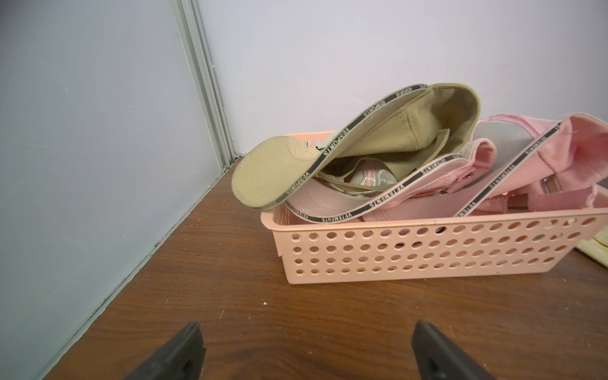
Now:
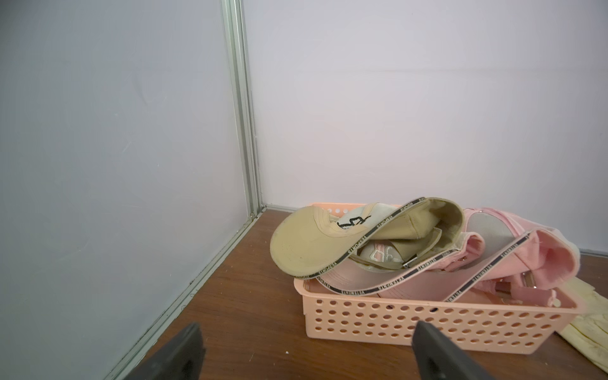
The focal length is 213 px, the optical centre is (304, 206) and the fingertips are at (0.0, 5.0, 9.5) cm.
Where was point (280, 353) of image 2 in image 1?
[257, 305]
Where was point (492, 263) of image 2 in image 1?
[515, 163]
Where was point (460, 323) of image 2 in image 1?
[471, 244]
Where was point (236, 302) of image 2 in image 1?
[204, 257]
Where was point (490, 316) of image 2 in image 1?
[509, 229]
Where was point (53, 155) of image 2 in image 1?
out of view
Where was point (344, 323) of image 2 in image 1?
[330, 261]
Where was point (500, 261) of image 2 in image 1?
[524, 159]
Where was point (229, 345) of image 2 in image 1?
[194, 303]
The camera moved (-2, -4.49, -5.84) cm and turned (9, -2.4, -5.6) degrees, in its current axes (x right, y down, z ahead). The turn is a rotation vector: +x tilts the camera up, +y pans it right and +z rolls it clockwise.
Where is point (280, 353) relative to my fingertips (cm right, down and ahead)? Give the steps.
Match in image 1: (257, 305)
Lens distortion: small
With the camera's turn undone = (257, 305) rotated by (-9, 2.4, 5.6) degrees = (251, 343)
Parallax in x = 251 - 280 = -29 px
Pixels from centre = 251 - 304 = -53 px
Depth = (focal length × move right - pixels from centre × move ahead) / parallax = (213 × (-2) - (-53) × (-5.84)) / (-29) = (-426 - 309.52) / (-29) = -735.52 / (-29) = 25.4 cm
Right of the camera ≈ -2.8 cm
Down from the camera ≈ 16.3 cm
From the fingertips = (right, down, depth) - fingertips = (-2.8, 16.3, 25.4) - (0.0, 5.0, 9.5) = (-2.8, 11.3, 15.9) cm
If I closed now, would that point be between the fingertips? no
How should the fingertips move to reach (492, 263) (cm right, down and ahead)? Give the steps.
Match in image 1: (515, 163)
Lens distortion: small, but non-square pixels can throw off triangulation
Depth ≈ 23.5 cm
Right of the camera ≈ 20.8 cm
Down from the camera ≈ 5.8 cm
From the fingertips = (right, down, depth) - fingertips = (20.8, 5.8, 23.5) - (0.0, 5.0, 9.5) = (20.8, 0.8, 14.0) cm
If I closed now, would that point be between the fingertips? no
